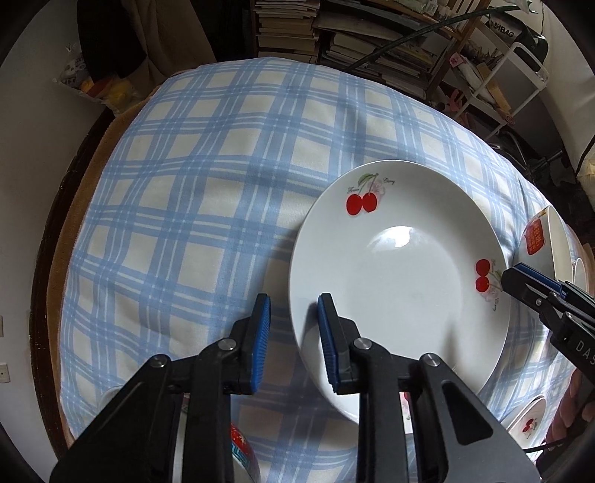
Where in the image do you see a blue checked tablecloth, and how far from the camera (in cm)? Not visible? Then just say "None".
(208, 208), 15.2 cm
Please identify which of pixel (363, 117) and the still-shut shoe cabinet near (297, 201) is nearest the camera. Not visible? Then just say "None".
None
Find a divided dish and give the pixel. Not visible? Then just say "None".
None
